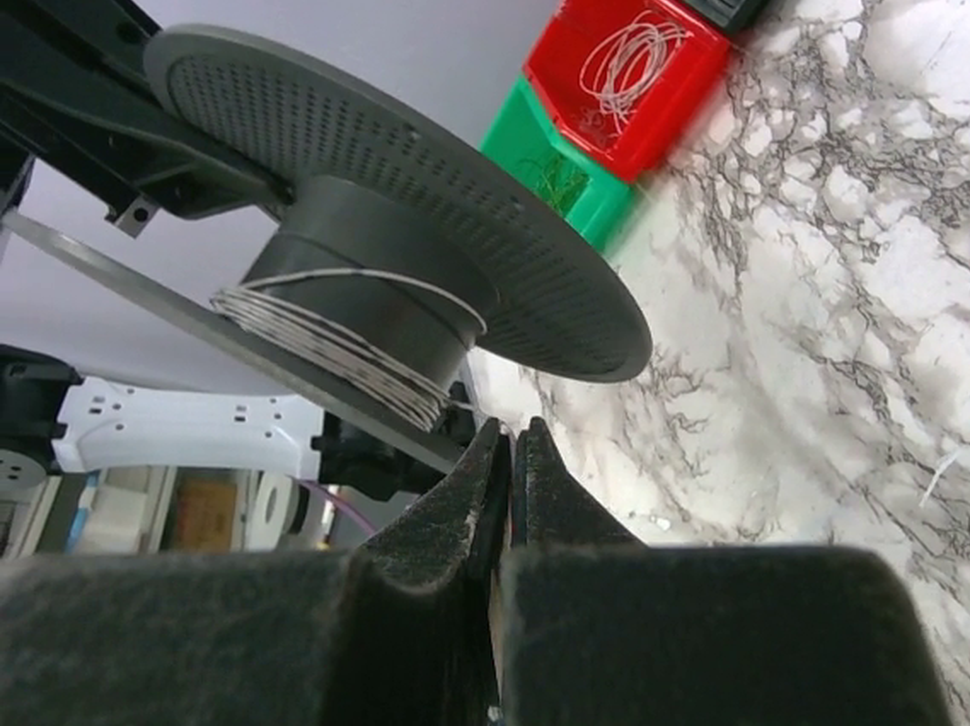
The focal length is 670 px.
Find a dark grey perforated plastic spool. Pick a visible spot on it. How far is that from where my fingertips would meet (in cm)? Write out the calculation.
Where the fingertips would meet: at (524, 430), depth ≈ 14.9 cm
Dark grey perforated plastic spool: at (566, 319), depth ≈ 22.9 cm
Forward = object depth − fingertip depth = 22.9 − 14.9 = 8.0 cm
Right of the fingertips ≈ 1.1 cm
Down from the fingertips ≈ -2.7 cm
Distance = √(forward² + right² + down²) = √(8.0² + 1.1² + (-2.7)²) = 8.5 cm
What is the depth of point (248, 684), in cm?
3.0
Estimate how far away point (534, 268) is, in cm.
20.3
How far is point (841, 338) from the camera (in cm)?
34.9
